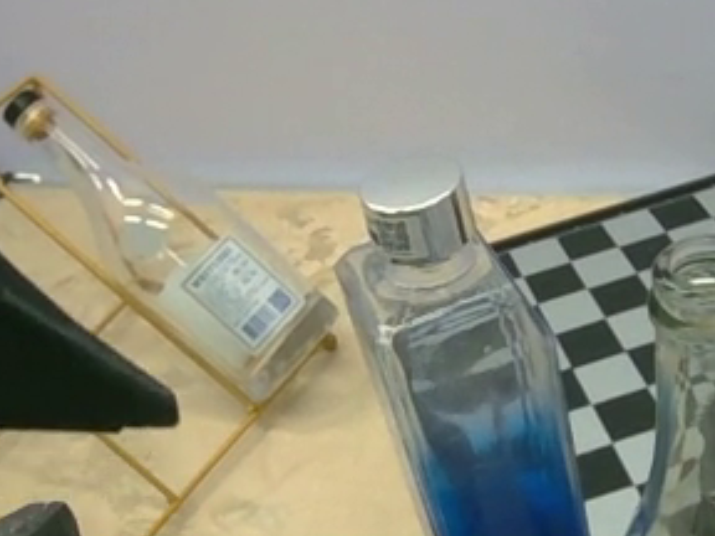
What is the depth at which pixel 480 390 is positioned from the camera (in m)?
0.359

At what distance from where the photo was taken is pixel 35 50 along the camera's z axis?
1056 millimetres

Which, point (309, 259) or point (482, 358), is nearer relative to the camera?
point (482, 358)

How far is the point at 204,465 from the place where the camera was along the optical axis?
28.44 inches

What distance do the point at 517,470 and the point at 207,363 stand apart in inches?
14.74

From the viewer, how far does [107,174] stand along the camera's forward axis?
0.727 m

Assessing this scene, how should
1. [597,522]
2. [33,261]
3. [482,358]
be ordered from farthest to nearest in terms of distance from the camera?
[33,261], [597,522], [482,358]

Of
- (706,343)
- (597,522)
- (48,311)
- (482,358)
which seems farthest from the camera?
(597,522)

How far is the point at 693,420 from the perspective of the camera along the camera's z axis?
0.312 meters

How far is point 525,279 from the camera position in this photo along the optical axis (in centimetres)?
76.6

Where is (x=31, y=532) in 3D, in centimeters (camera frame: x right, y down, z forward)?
(-4.0, 3.2, 13.0)

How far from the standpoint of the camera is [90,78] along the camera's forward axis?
1.049m

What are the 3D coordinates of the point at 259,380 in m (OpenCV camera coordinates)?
(-0.064, 0.076, 0.711)

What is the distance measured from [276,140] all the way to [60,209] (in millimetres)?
239

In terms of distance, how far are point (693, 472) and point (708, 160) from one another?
1.843 feet

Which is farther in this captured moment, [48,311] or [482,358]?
[482,358]

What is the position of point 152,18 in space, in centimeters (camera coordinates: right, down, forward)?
(-17.8, -21.5, 97.6)

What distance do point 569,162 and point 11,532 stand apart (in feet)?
2.640

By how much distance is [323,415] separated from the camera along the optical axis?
735 mm

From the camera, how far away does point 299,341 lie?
716 millimetres

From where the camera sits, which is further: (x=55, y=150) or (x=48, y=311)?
(x=55, y=150)

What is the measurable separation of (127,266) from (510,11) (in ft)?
1.154

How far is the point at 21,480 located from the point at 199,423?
0.438 feet
